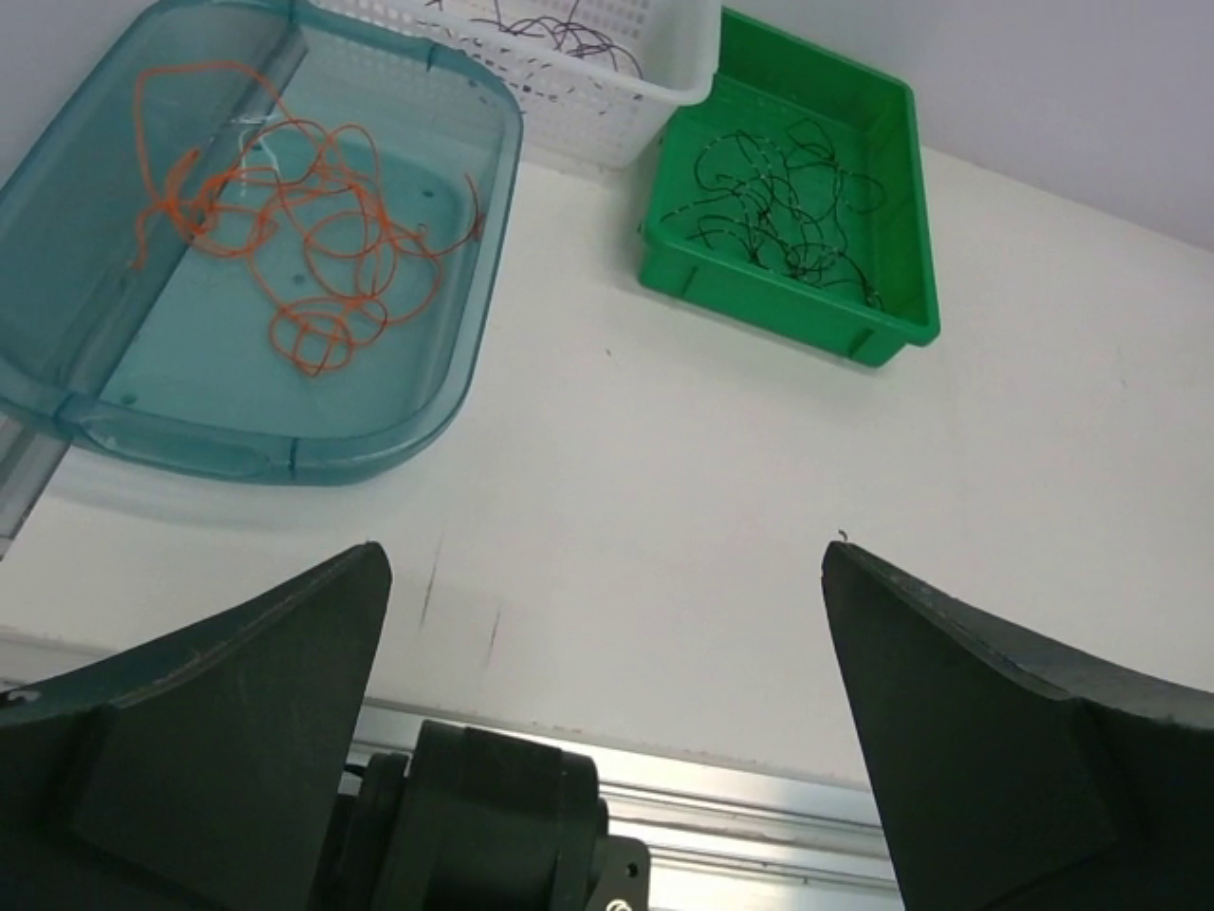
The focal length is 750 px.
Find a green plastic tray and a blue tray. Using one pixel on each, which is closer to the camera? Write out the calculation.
Green plastic tray: at (689, 255), depth: about 54.4 cm
Blue tray: at (148, 365), depth: about 44.3 cm
Compare the depths: 44.3 < 54.4
Answer: blue tray
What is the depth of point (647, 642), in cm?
44.9
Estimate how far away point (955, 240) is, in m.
0.76
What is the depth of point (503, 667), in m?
0.42
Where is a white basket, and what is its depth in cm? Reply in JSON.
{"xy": [592, 112], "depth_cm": 57.9}
